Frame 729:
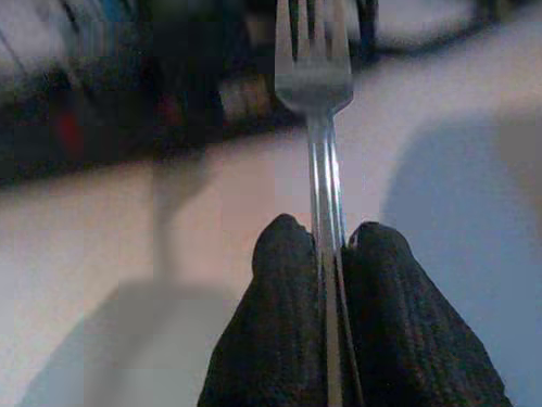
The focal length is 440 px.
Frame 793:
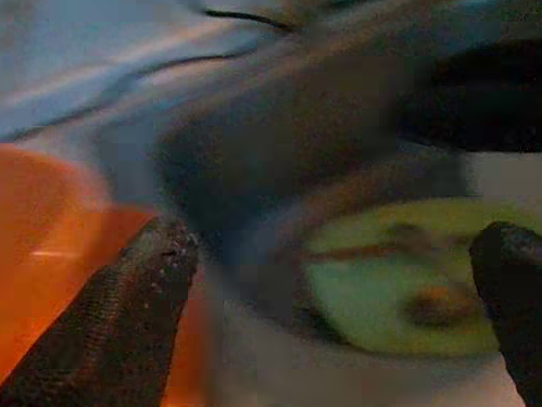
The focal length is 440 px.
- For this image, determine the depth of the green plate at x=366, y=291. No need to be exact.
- About 0.38 m from the camera.
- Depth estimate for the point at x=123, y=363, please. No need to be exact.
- Around 0.07 m.
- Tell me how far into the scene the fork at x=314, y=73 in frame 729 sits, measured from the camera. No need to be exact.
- Approximately 0.13 m.
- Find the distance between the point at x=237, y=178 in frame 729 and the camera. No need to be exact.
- Around 0.22 m.
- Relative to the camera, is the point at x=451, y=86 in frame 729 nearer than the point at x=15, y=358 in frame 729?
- No.
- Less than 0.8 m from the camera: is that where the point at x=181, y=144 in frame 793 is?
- Yes.
